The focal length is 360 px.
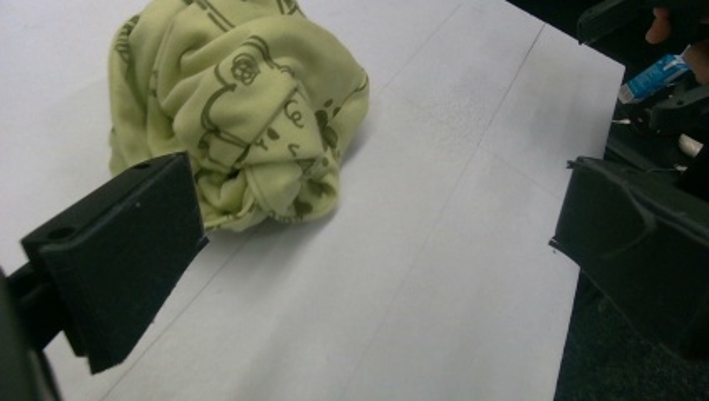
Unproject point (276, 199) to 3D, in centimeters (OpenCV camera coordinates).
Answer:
(-3.7, 0.0, 17.6)

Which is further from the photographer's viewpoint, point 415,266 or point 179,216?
point 415,266

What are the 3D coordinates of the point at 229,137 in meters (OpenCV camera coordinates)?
(-0.055, -0.028, 0.161)

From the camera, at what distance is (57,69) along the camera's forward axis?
243mm

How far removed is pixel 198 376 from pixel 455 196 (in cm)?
19.8

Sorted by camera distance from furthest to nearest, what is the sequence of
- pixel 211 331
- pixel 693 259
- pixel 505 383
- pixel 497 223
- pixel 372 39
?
pixel 372 39 → pixel 497 223 → pixel 505 383 → pixel 211 331 → pixel 693 259

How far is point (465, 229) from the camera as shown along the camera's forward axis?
0.254 metres

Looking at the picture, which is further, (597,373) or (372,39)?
(372,39)

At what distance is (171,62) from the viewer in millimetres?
173

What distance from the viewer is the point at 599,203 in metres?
0.077

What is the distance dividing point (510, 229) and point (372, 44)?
0.204 meters

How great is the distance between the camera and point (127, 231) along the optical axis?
63 millimetres

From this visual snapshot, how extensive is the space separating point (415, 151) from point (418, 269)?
0.316 ft

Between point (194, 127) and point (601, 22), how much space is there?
0.298 metres

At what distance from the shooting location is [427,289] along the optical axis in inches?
8.82

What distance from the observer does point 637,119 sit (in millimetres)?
762

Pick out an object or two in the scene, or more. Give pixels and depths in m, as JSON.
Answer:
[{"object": "cloth", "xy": [243, 107], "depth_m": 0.156}]

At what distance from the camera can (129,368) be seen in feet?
0.550
